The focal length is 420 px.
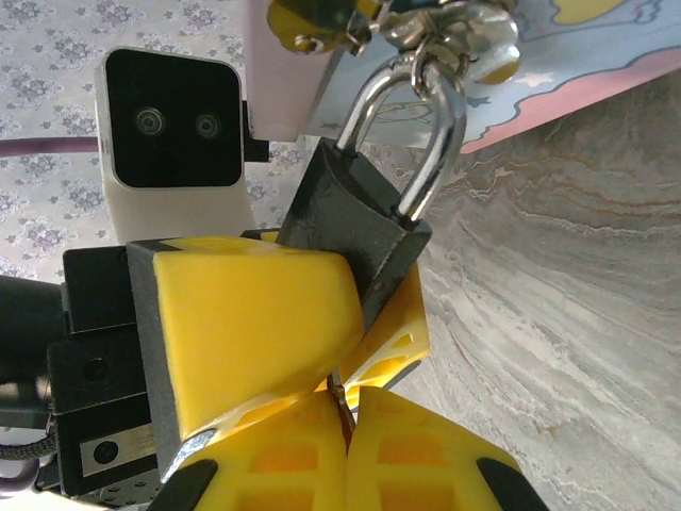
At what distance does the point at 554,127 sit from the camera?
0.409ft

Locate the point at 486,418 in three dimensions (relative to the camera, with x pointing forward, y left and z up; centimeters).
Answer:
(17.7, -6.2, -7.0)

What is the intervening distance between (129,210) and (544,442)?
6.33 inches

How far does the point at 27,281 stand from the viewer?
7.10 inches

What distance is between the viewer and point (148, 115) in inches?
5.23

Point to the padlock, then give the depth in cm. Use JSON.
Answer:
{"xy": [355, 241], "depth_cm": 7.8}

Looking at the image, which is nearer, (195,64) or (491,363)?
(195,64)

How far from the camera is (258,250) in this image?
0.256ft

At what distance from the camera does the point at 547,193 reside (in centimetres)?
13.1

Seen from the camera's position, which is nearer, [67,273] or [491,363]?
[67,273]

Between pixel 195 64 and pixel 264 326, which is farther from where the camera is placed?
pixel 195 64

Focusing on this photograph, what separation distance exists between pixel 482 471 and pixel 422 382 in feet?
0.642

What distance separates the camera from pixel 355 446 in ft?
0.219

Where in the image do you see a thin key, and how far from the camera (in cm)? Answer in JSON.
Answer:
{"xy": [336, 384], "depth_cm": 9.0}

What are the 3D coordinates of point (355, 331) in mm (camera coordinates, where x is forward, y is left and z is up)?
(69, -2, -13)

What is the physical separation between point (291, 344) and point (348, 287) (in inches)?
0.52

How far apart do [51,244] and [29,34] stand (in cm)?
32.2

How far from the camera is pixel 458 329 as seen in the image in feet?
0.649

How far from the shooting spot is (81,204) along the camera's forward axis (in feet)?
2.160
